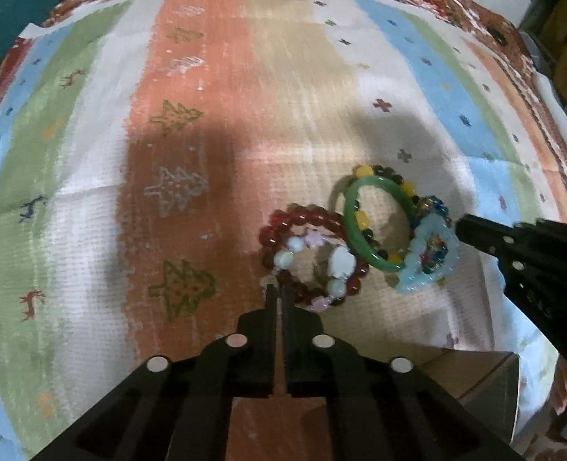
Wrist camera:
### Would you say the surface at 429,98 or the surface at 253,253 is farther from the camera? Reply in plain English.
The surface at 429,98 is farther.

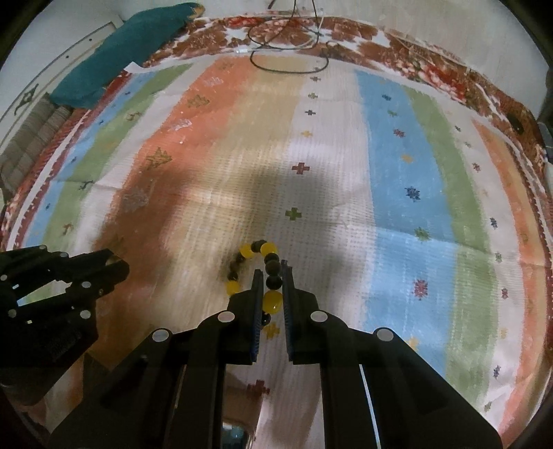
### Would you say the surface at 131,260 or the surface at 389,123 is farther from the camera? Reply in plain English.
The surface at 389,123 is farther.

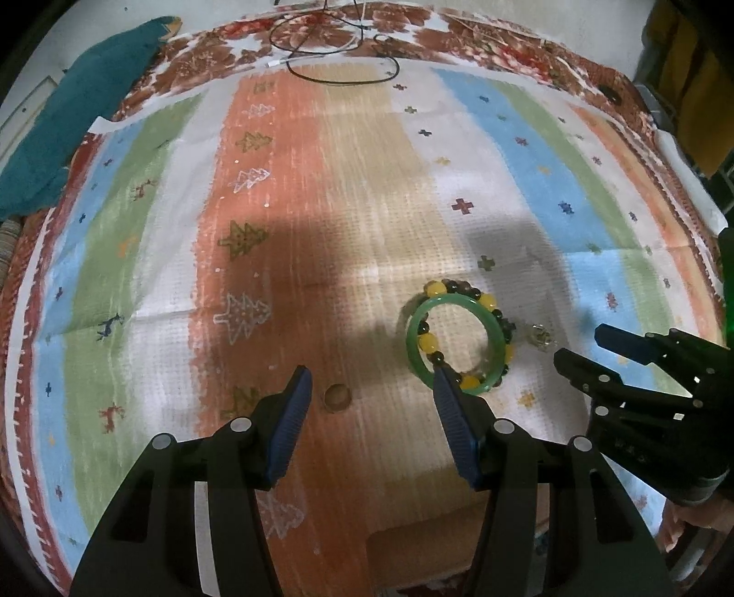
### Would you say the surface at 518,291 or the surface at 557,181 is farther from the camera? Reply in plain English.
The surface at 557,181 is farther.

